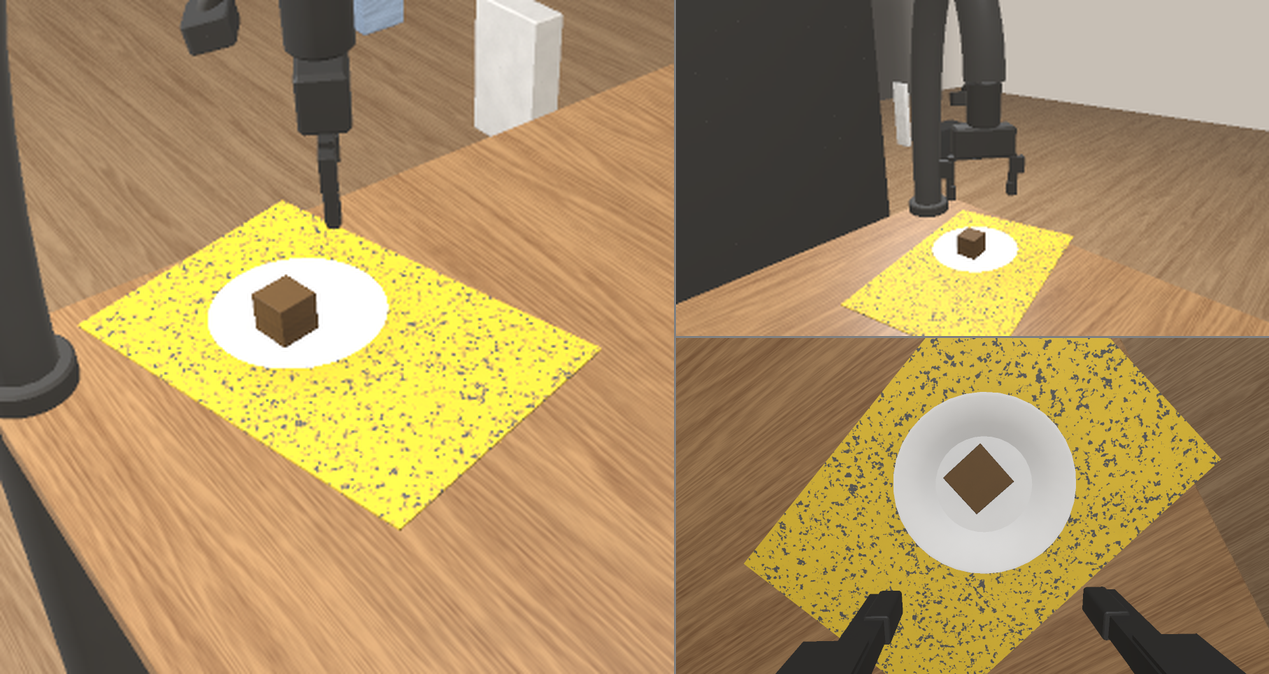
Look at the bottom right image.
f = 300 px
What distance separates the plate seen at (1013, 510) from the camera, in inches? 10.6 in
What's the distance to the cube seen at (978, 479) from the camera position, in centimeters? 22.6 cm
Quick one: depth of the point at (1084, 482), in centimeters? 26.8 cm
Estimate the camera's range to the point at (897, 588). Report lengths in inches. 11.5 in
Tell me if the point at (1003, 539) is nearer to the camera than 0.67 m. yes
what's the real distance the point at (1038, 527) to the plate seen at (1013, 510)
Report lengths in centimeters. 2.6 cm
